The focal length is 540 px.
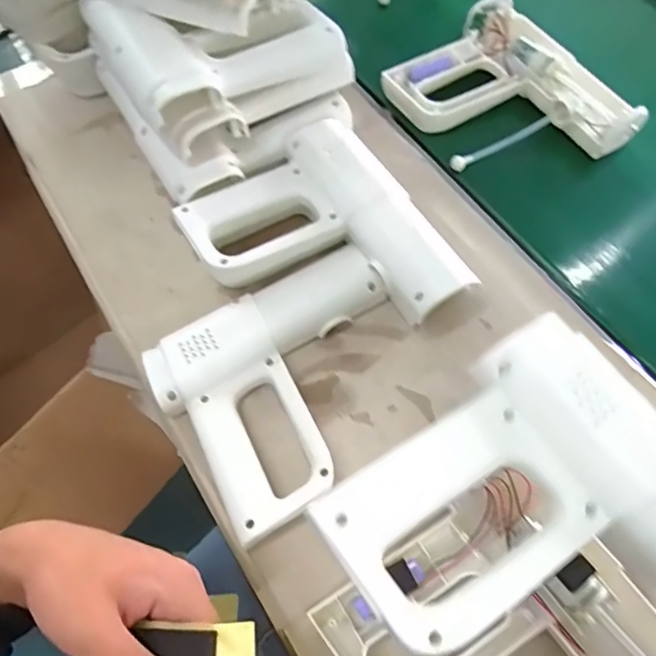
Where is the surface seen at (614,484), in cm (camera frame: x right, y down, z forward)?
(14.0, 7.6, 26.4)

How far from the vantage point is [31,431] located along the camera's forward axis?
0.778 m

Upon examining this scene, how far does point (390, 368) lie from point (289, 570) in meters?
0.172

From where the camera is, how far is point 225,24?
44.3 centimetres

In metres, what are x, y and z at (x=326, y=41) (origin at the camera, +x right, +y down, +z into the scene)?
(-0.001, -0.246, 0.466)

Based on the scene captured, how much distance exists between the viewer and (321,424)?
0.434 meters

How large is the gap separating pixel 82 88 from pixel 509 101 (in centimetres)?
45.9

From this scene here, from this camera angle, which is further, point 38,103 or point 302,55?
point 38,103

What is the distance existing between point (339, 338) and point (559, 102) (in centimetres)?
33.7

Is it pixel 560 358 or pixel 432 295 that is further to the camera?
pixel 432 295

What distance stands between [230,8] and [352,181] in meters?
0.169

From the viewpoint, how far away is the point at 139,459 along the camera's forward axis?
83.3 centimetres

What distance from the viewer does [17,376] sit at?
1.293 meters

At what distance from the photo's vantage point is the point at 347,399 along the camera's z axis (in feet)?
1.450

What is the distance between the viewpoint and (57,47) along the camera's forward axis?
55.8 cm

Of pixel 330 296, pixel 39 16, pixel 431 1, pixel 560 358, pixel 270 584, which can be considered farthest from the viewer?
pixel 431 1

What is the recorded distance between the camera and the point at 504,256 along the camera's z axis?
0.486m

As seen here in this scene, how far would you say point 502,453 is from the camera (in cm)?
27.6

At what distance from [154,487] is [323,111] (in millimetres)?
635

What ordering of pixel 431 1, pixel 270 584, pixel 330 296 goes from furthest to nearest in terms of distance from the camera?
pixel 431 1, pixel 330 296, pixel 270 584

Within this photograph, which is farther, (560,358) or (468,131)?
(468,131)

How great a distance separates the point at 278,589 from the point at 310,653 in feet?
0.147

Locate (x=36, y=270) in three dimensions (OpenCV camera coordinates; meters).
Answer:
(-0.637, -0.127, 1.183)
